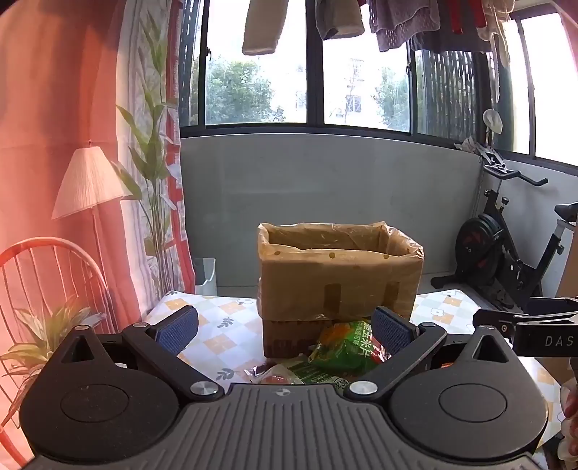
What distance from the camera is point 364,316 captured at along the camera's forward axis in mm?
471

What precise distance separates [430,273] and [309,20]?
209.7 cm

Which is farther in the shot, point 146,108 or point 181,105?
point 181,105

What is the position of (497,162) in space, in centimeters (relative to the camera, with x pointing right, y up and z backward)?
(141.3, 54.8, -131.4)

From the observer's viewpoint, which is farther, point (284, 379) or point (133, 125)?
point (133, 125)

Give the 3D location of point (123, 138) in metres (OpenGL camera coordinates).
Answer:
(-0.377, 0.251, -0.523)

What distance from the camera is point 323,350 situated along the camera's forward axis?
375mm

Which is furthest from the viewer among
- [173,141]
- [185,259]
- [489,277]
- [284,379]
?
[489,277]

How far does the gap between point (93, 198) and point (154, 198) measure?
0.28m

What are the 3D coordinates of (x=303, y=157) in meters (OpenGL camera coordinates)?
(0.118, 0.529, -1.571)

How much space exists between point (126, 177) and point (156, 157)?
0.17 metres

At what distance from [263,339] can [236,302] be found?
0.806 feet

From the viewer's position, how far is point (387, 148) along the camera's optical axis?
1.59m

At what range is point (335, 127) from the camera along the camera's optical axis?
1.65 meters

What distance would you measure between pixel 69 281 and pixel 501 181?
206.8cm

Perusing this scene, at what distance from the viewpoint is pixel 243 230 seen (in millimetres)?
1679

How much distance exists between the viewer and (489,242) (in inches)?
54.40

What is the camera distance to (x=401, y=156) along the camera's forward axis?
63.69 inches

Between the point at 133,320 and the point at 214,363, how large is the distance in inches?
10.86

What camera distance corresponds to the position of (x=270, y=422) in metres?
0.05

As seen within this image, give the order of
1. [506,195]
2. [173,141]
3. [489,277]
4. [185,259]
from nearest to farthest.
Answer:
1. [173,141]
2. [185,259]
3. [506,195]
4. [489,277]

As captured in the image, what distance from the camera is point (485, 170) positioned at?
120.7 centimetres

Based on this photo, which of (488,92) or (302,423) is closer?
(302,423)
